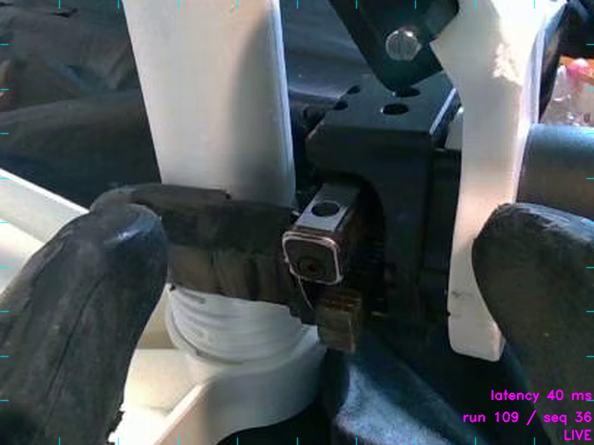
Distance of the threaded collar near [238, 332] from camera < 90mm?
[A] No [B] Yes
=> A
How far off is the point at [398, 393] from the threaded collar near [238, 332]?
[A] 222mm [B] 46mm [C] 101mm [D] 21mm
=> B
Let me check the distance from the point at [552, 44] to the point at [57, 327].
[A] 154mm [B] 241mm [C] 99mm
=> C
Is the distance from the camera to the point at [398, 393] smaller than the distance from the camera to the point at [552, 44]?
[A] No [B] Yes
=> A
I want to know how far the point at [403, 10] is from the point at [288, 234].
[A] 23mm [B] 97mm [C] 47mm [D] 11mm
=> C
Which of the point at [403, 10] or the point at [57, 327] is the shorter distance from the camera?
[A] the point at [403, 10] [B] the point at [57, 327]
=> B
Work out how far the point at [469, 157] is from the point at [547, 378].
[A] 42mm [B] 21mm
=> A
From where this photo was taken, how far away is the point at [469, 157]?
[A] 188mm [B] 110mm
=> B
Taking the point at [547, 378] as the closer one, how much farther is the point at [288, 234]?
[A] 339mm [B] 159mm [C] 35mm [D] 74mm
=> C
